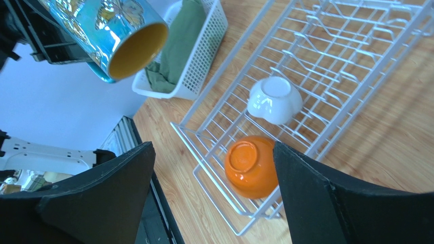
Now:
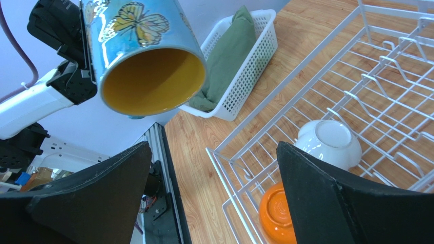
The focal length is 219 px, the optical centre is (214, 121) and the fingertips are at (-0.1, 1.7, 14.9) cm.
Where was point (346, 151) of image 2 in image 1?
[288, 100]
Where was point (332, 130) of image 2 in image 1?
[274, 84]
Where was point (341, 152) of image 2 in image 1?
[284, 101]
